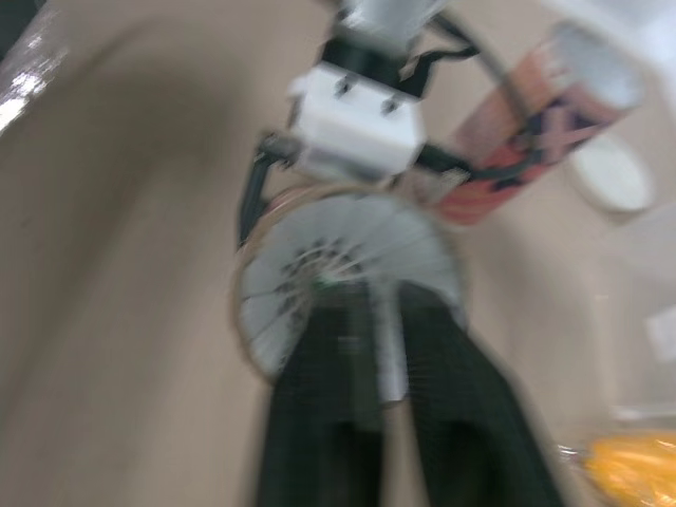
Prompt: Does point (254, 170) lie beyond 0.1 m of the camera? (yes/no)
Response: Yes

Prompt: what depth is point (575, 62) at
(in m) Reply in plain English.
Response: I'd estimate 0.230 m.

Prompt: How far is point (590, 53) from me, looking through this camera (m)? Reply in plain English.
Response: Depth: 0.239 m.

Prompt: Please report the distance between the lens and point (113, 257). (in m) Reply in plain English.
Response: 0.229 m or so.

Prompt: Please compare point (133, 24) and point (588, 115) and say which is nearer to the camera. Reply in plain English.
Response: The closer one is point (588, 115).

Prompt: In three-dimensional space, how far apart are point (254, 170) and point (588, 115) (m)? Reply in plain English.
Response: It comes to 0.193 m.

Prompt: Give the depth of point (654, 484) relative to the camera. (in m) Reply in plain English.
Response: Looks like 0.275 m.

